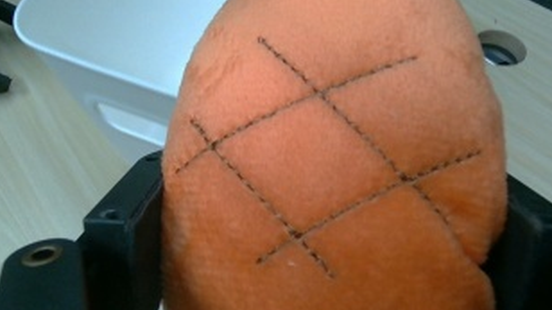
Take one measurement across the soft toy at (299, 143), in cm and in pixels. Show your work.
Actual span ≈ 5.8 cm
Opposite edges: (167, 143), (502, 143)
Apparent span = 502 − 167 = 335 px
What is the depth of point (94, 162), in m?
0.33
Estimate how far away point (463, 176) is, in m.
0.06
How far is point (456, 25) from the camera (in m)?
0.07
